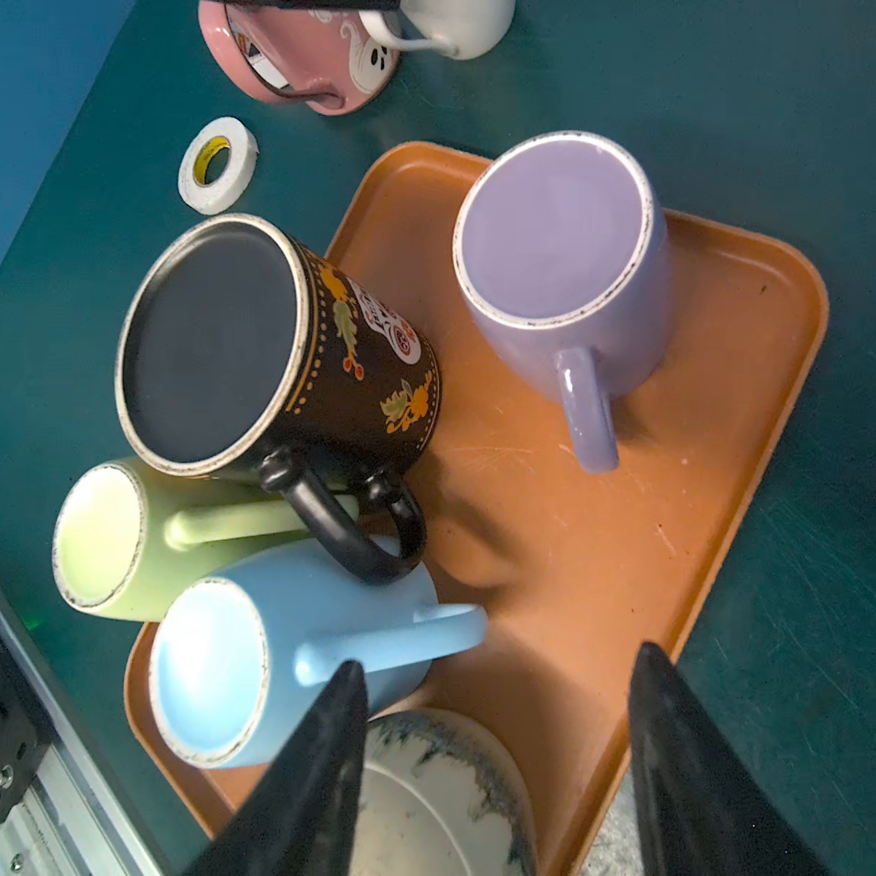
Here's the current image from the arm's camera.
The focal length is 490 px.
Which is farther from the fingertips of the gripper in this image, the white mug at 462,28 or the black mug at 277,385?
the white mug
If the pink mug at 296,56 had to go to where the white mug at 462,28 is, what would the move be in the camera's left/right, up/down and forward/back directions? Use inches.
right by 3.9 inches, up by 0.7 inches, forward by 0.2 inches
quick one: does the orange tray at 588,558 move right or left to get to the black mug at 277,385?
left
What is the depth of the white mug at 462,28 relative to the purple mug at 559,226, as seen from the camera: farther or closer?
farther
